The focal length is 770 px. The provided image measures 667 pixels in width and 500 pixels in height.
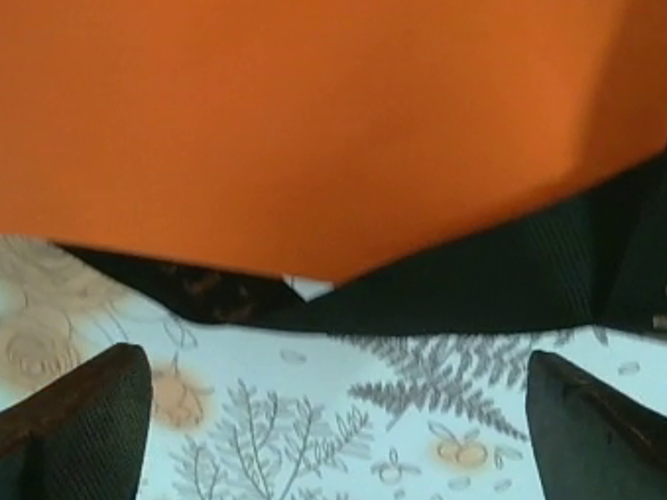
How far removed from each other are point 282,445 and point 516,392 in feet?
0.22

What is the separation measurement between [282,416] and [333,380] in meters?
0.02

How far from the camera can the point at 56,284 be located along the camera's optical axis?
196 millimetres

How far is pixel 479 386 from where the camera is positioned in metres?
0.20

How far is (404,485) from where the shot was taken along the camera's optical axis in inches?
8.71

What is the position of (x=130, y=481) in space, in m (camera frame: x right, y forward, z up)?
(-0.036, 0.137, -0.041)

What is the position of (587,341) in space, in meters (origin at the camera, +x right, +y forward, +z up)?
(0.062, 0.187, -0.022)

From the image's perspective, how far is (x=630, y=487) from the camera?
0.308 ft

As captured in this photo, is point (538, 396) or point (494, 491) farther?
point (494, 491)

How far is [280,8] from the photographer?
0.478 feet

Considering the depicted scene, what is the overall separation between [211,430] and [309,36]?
4.71 inches

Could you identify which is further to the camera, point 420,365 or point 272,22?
point 420,365

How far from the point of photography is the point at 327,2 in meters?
0.14

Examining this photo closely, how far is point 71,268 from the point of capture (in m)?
0.19

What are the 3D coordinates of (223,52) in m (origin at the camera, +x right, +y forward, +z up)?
(-0.021, 0.151, 0.038)

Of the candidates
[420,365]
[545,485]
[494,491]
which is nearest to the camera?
[545,485]

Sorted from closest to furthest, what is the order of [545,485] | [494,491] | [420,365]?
[545,485] < [420,365] < [494,491]

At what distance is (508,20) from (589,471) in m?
0.08

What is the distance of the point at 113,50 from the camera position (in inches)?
6.01

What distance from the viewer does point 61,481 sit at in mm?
103

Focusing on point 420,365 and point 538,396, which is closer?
point 538,396

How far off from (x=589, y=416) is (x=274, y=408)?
11.6 centimetres

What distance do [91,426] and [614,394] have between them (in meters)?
0.08
